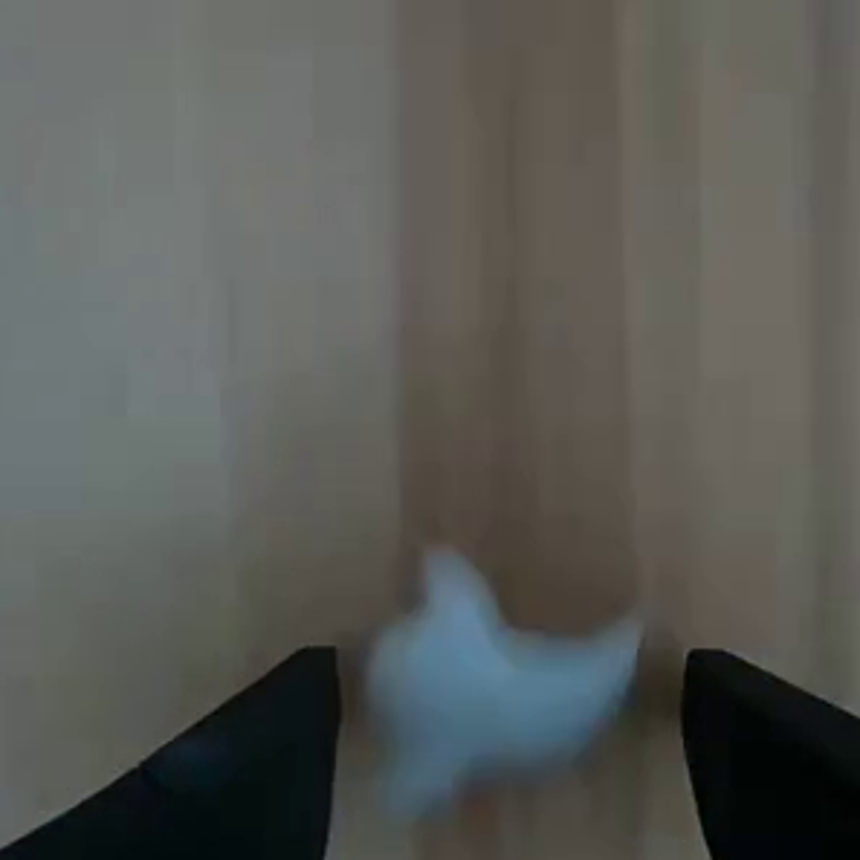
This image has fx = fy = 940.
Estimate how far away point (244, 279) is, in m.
0.102
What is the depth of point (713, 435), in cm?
10.6
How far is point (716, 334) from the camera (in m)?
0.105
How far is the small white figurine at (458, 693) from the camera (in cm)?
11.0
